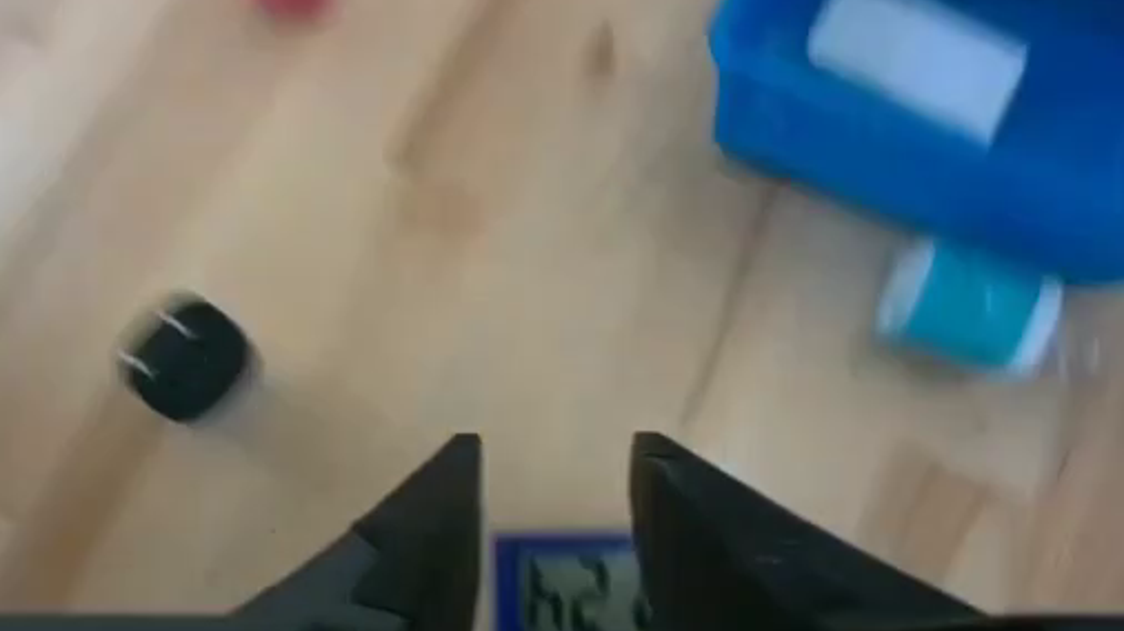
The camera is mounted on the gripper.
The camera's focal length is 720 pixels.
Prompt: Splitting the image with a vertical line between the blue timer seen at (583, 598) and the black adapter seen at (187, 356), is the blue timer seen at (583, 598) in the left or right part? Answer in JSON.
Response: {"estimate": "right"}

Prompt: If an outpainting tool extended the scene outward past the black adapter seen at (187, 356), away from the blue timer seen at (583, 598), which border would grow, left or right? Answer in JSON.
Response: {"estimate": "left"}

